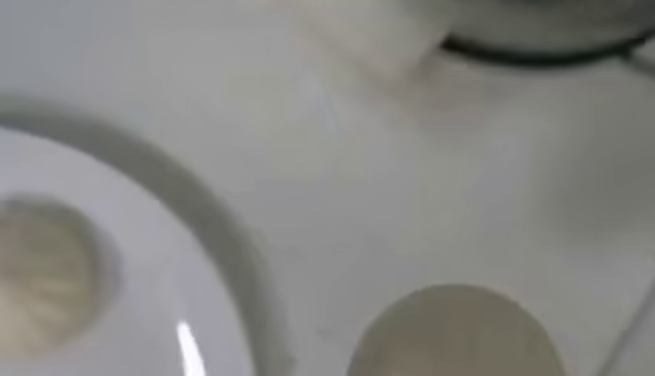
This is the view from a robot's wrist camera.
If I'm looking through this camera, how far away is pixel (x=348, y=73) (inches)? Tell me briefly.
The distance between the lens and pixel (x=348, y=73) is 19.2 inches.
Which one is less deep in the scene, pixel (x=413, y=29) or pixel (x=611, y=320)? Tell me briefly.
Measured from the camera, the closer of pixel (x=413, y=29) and pixel (x=611, y=320) is pixel (x=413, y=29).
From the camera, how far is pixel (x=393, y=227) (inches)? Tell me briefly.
The camera sees pixel (x=393, y=227) at a depth of 19.4 inches.
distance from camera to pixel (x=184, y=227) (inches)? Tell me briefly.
From the lens, pixel (x=184, y=227) is about 18.3 inches away.
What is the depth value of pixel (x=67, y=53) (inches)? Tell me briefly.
Seen from the camera, pixel (x=67, y=53) lies at a depth of 17.9 inches.
